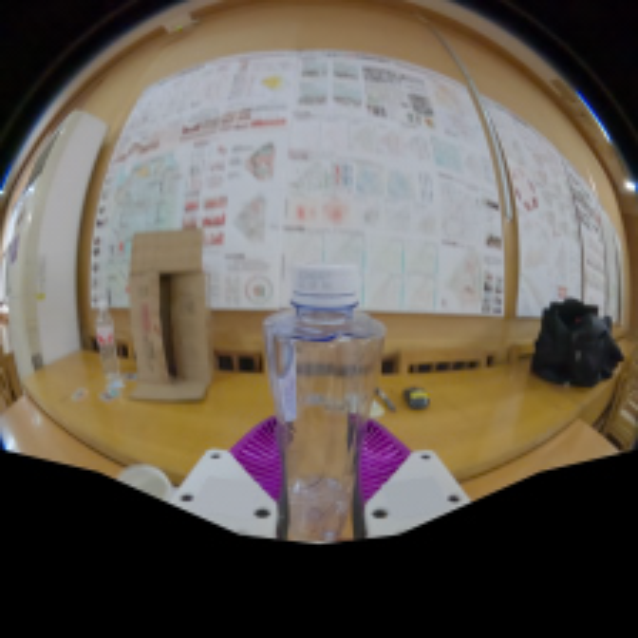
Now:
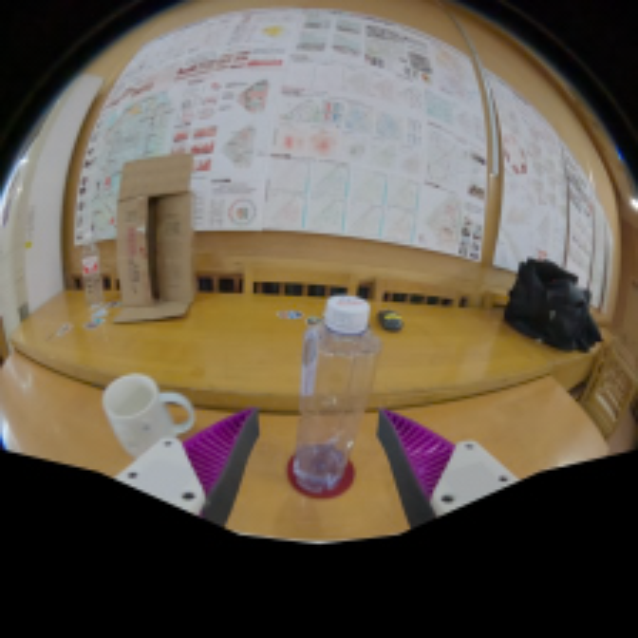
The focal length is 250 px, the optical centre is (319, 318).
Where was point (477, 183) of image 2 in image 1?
[493, 232]
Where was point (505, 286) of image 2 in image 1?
[530, 335]
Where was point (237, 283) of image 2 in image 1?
[258, 362]
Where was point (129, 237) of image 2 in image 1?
[143, 314]
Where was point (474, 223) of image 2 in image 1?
[494, 276]
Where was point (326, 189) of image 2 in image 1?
[342, 262]
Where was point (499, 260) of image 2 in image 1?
[522, 309]
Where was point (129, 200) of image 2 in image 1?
[141, 275]
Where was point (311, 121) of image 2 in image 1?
[322, 187]
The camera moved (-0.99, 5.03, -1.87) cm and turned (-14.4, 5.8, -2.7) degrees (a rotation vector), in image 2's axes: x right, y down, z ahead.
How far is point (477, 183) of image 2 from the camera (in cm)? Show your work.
Same point in image 1: (493, 232)
Lens distortion: too large to triangulate
Depth ≈ 70.8 cm
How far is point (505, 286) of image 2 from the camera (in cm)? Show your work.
Same point in image 1: (530, 335)
Lens distortion: too large to triangulate
Depth ≈ 91.3 cm
